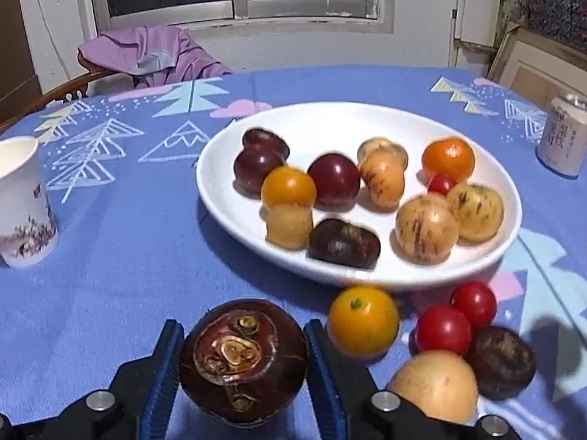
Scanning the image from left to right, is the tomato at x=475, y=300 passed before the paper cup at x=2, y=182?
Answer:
no
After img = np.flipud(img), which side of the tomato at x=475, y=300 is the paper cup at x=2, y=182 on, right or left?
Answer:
left
